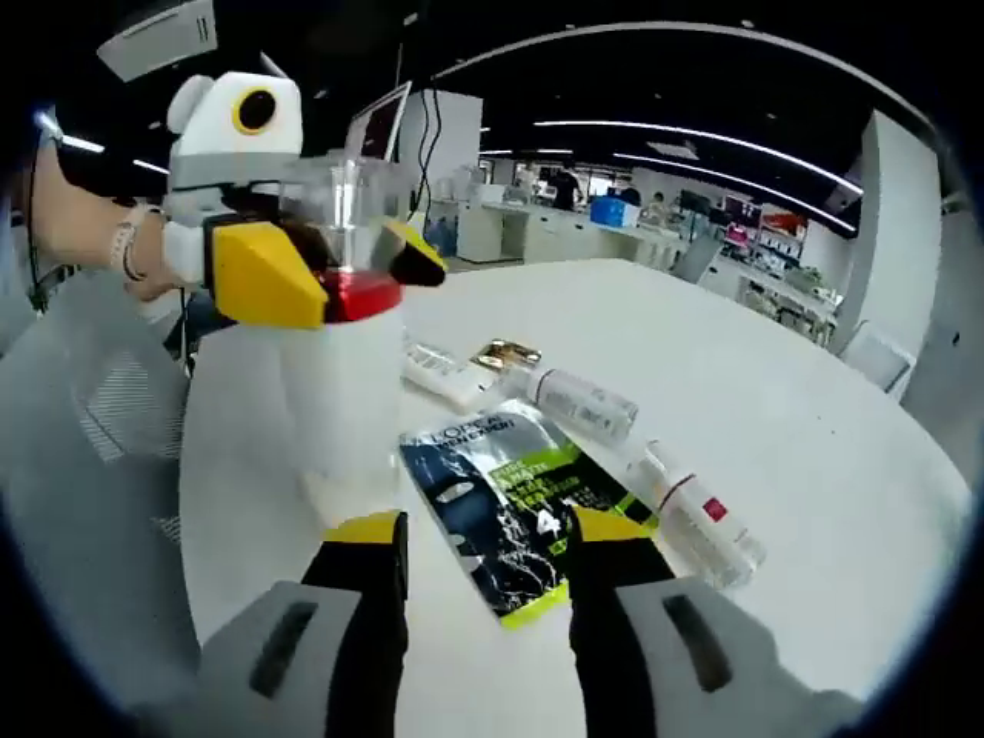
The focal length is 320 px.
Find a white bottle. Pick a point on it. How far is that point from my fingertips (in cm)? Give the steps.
Where the fingertips would meet: pixel (515, 500), depth: about 12.8 cm
White bottle: pixel (595, 411), depth: about 24.0 cm
Forward = object depth - fingertip depth = 24.0 - 12.8 = 11.2 cm
Right of the fingertips: about 7.2 cm
Down from the fingertips: about -2.2 cm
Distance = sqrt(forward^2 + right^2 + down^2) = sqrt(11.2^2 + 7.2^2 + (-2.2)^2) = 13.5 cm
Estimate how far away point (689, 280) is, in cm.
157.7
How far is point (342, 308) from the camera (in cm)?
7.9
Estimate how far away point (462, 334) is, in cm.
39.3
